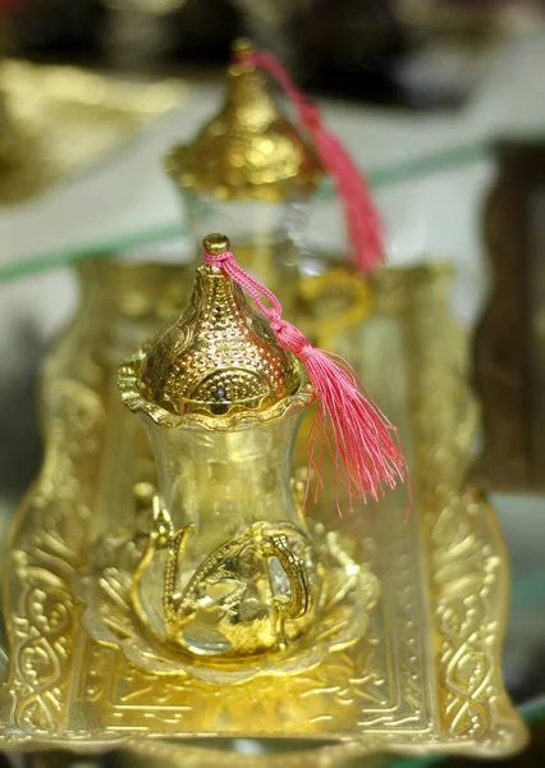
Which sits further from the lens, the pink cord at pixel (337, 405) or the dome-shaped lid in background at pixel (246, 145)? That's the dome-shaped lid in background.
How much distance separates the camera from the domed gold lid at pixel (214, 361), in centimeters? It's roughly 61.7 centimeters from the lens.
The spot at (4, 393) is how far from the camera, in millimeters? Looks like 840 millimeters.
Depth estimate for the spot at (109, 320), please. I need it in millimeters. About 888 millimeters from the camera.
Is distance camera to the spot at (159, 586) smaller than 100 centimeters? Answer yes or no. Yes.
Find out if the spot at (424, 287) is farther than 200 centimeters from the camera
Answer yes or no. No.
